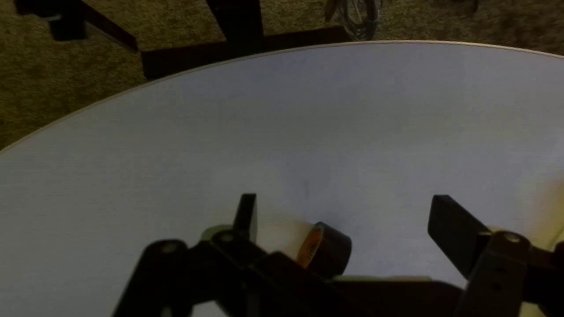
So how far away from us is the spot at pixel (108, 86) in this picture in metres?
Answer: around 1.014m
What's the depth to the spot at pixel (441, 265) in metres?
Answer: around 0.290m
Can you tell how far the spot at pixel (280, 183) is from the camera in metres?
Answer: around 0.275m
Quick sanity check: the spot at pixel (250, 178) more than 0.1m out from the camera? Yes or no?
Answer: yes
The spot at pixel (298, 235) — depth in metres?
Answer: around 0.282m
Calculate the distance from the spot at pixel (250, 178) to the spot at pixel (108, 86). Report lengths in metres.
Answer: around 0.938m
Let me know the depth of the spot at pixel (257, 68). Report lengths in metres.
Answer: around 0.258m
